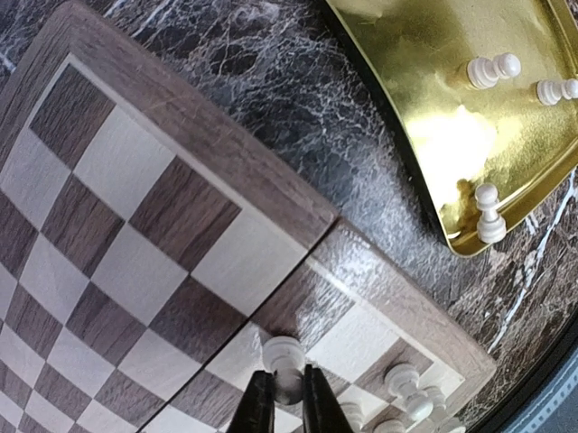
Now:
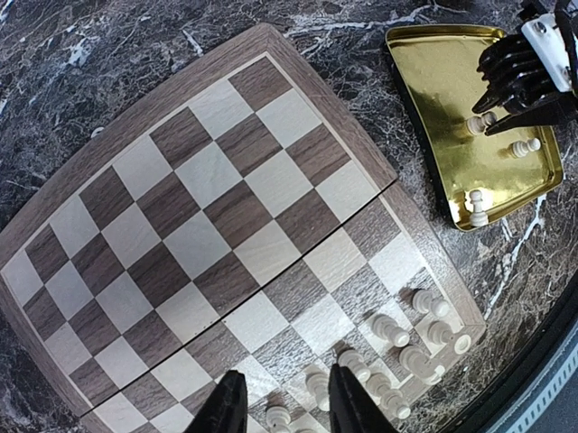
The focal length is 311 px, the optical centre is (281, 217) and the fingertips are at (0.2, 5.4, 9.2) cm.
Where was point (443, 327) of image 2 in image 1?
[433, 396]
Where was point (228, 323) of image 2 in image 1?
out of view
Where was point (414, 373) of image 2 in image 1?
out of view
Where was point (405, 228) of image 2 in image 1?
[361, 297]
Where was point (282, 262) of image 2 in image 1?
[181, 376]
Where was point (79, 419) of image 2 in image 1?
out of view
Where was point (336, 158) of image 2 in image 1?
[214, 214]
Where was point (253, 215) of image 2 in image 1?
[120, 325]
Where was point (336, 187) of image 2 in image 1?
[226, 263]
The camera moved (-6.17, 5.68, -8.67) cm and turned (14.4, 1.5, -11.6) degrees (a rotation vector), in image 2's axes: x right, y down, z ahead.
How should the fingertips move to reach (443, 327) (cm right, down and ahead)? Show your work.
Match in image 1: (433, 396)
Lens distortion: too large to triangulate
Depth ≈ 18.2 cm
Right of the camera ≈ 11.1 cm
Down from the camera ≈ 7.5 cm
From the fingertips = (right, down, depth) − fingertips = (11.1, 7.5, 18.2) − (0.2, 5.4, 9.2) = (10.9, 2.1, 9.0) cm
Would closing now pinch that exact spot? no
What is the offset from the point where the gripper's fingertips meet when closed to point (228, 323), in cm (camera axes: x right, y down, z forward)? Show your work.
Match in image 1: out of view, so can't triangulate
Depth ≈ 17.7 cm
Right of the camera ≈ -3.2 cm
Down from the camera ≈ 6.3 cm
From the fingertips = (right, down, depth) − fingertips = (-3.2, 6.3, 17.7) − (0.2, 5.4, 9.2) = (-3.4, 0.9, 8.5) cm
Would closing now pinch that exact spot? no
